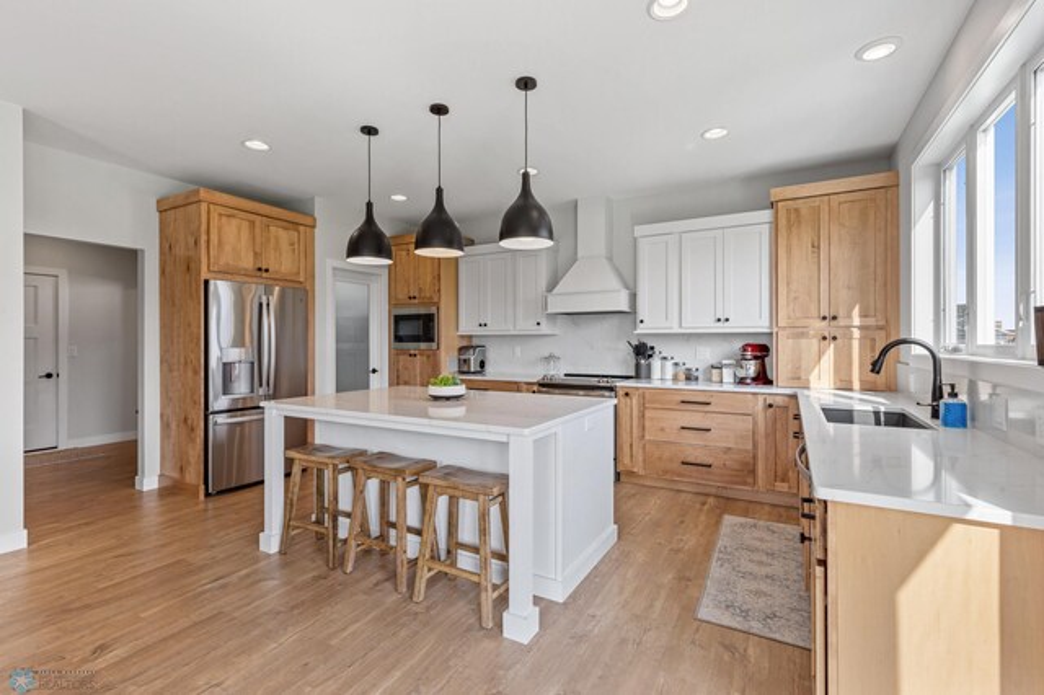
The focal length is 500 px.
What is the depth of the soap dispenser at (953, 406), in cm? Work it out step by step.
Edges: (953, 383), (952, 428)
True size: about 18.6 cm
Apparent size = sqrt((953 - 952)^2 + (428 - 383)^2) = 45 px
Distance = focal length * true size / apparent size = 500 * 18.6 / 45 = 206.7 cm
